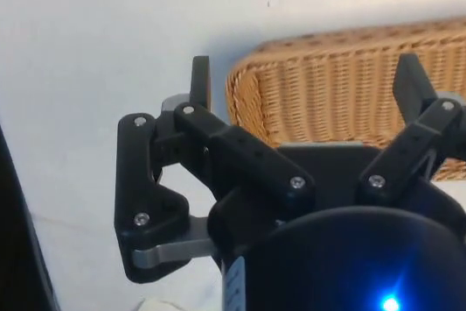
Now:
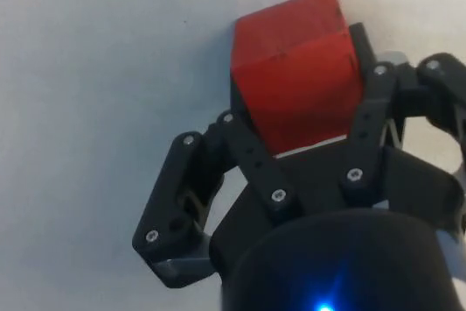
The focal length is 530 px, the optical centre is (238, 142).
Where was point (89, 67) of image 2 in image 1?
out of view
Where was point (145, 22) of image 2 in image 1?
out of view
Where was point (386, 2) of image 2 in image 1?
out of view
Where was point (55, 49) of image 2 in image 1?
out of view
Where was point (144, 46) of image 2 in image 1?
out of view
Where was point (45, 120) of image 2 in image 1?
out of view
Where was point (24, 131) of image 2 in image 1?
out of view
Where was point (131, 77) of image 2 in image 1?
out of view
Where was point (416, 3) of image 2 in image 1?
out of view
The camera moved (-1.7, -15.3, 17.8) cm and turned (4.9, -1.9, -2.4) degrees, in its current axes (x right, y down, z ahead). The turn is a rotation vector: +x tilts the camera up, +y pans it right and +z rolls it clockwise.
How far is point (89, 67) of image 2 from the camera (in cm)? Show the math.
In image 1: out of view, so can't triangulate
Estimated depth ≈ 27.3 cm
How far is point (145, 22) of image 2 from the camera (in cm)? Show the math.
In image 1: out of view, so can't triangulate
Estimated depth ≈ 25.6 cm
